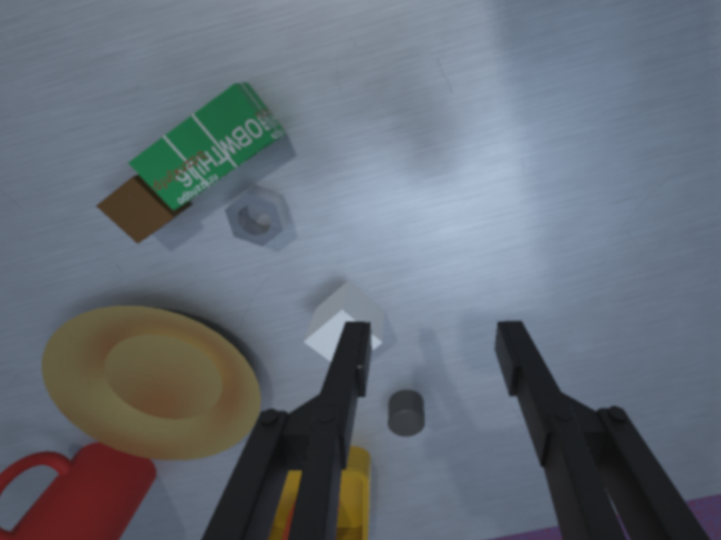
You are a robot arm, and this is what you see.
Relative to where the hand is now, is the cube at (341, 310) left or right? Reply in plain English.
To center on the cube at (341, 310), the arm must translate left.
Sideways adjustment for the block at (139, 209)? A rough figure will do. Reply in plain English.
Laterally, the block at (139, 209) lies away from the gripper tips by 17 cm left.
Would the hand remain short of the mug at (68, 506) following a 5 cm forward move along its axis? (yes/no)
Yes.
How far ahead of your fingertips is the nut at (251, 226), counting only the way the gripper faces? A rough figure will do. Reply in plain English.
The fingertips would draw even with the nut at (251, 226) after a forward move of 11 cm.
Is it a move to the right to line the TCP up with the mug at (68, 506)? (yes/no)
No.
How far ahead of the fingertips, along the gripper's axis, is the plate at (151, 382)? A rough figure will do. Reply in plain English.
The axial distance from the jaws to the plate at (151, 382) is 12 cm.
